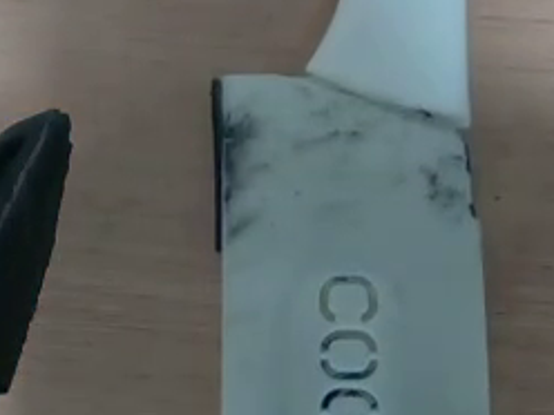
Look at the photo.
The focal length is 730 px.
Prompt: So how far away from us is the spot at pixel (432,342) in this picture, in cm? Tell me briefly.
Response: The distance between the lens and the spot at pixel (432,342) is 11.8 centimetres.

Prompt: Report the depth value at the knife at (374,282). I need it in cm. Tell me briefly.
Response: The depth of the knife at (374,282) is 11.9 centimetres.

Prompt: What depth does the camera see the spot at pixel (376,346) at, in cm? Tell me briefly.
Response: From where the picture was taken, the spot at pixel (376,346) is about 11.8 centimetres away.

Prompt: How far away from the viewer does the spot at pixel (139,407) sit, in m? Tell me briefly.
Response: The depth of the spot at pixel (139,407) is 0.129 metres.

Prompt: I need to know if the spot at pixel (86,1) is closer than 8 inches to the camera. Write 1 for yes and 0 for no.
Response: 1

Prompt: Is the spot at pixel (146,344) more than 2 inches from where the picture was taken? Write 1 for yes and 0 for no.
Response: 1

